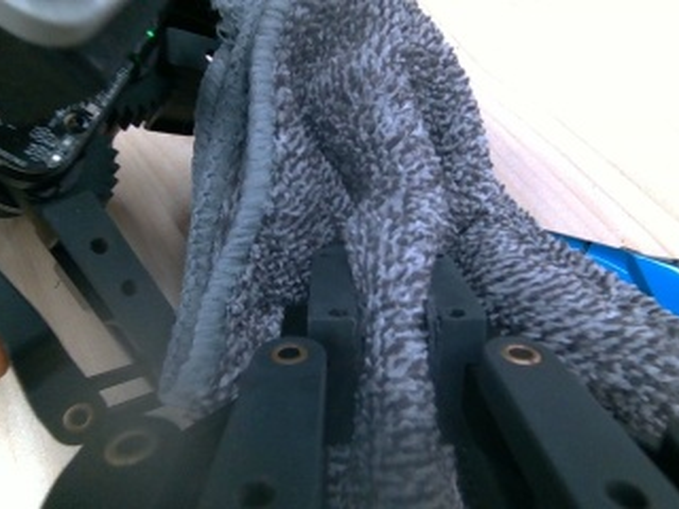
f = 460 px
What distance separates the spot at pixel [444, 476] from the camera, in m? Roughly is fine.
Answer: about 0.07 meters
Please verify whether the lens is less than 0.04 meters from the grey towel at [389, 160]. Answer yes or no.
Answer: no
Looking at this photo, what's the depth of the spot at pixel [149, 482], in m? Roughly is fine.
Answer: about 0.05 meters
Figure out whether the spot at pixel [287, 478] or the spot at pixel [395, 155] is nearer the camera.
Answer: the spot at pixel [287, 478]
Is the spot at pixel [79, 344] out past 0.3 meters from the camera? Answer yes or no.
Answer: no
